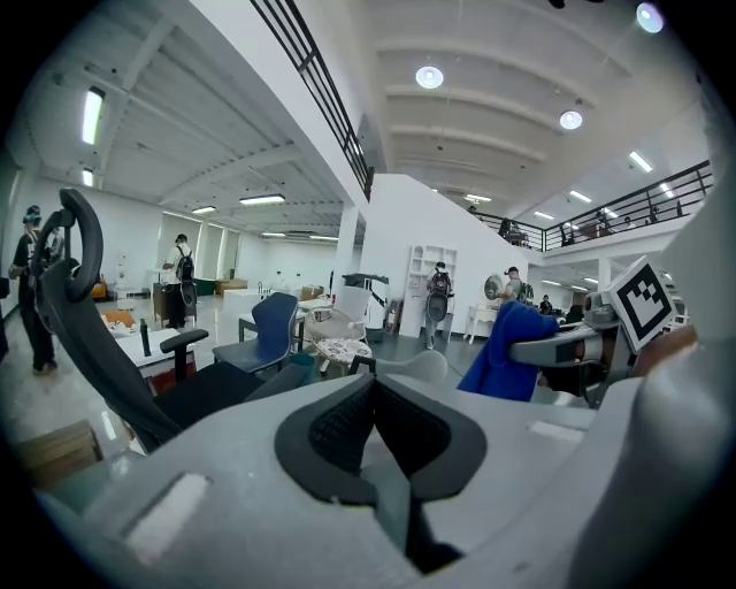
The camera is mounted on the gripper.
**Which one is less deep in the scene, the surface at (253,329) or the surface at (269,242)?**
the surface at (253,329)

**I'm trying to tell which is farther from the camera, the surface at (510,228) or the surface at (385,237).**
the surface at (510,228)

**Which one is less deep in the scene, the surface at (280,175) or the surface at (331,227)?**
the surface at (280,175)

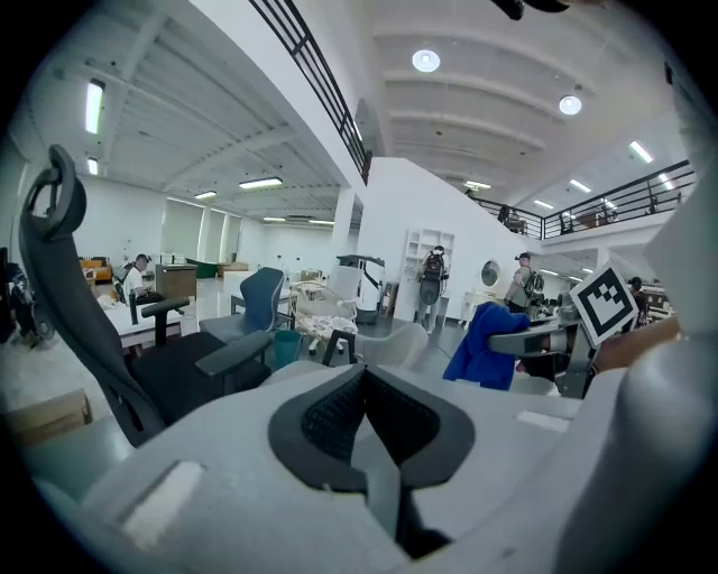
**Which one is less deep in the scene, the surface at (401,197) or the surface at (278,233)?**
the surface at (401,197)

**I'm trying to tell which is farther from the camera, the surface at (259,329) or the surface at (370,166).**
the surface at (370,166)

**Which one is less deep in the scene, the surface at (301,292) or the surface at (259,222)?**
the surface at (301,292)

